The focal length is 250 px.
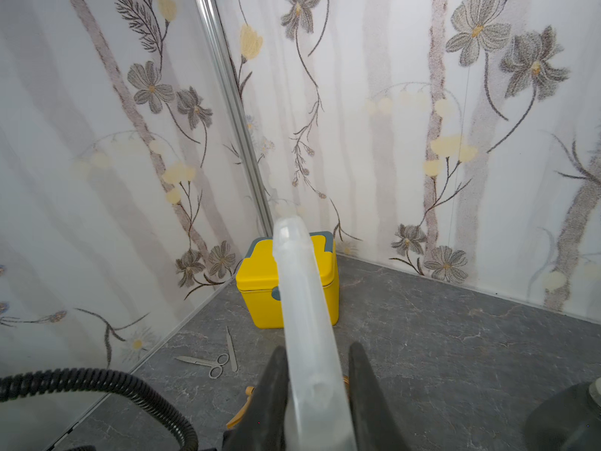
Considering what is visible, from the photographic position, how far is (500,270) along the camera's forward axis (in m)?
0.554

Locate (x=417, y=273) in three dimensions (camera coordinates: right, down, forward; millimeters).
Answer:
(307, 117, 653)

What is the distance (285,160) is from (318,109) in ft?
0.597

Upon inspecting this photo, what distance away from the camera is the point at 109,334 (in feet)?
2.038

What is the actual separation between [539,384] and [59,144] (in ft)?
3.047

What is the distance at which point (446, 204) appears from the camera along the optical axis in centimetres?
56.0

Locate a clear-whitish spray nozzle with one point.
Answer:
(305, 305)

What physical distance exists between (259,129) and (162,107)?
25.0 centimetres

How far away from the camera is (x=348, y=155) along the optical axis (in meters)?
0.641

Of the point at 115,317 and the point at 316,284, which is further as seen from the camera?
the point at 115,317

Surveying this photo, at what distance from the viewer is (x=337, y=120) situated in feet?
2.015

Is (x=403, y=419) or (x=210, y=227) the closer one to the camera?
(x=403, y=419)

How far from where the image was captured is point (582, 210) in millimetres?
428

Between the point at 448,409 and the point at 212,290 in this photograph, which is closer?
the point at 448,409

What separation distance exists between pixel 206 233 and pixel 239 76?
42.6 cm

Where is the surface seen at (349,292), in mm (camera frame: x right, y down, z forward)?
(125, 156, 638)

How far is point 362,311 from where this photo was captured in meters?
0.585

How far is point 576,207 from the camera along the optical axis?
432 millimetres
